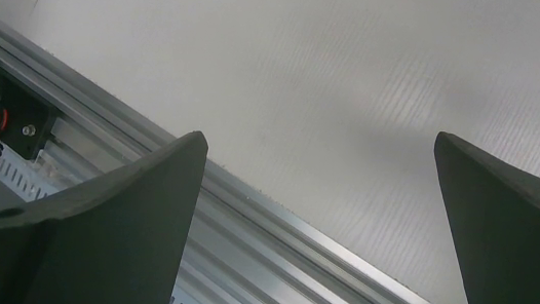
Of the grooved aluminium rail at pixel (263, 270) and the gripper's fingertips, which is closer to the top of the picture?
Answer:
the gripper's fingertips
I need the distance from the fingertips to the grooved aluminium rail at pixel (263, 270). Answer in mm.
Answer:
269
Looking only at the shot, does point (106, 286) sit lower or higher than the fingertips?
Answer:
lower
